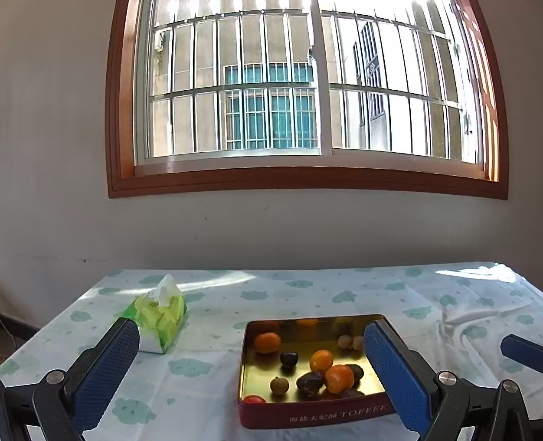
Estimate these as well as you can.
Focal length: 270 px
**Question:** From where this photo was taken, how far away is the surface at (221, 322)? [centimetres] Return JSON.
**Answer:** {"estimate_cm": 48.2}

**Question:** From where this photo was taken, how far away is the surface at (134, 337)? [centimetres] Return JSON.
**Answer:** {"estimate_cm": 9.5}

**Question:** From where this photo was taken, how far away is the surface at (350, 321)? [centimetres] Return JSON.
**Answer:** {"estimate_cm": 41.3}

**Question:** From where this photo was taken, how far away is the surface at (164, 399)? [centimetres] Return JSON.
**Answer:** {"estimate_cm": 27.9}

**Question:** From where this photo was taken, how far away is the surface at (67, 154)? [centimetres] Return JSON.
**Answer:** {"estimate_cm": 81.3}

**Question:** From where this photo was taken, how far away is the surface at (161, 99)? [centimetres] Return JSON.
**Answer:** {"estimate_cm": 97.3}

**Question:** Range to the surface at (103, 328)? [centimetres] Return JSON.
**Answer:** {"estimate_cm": 42.3}

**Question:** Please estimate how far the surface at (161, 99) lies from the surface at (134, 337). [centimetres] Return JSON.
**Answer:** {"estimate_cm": 111.6}

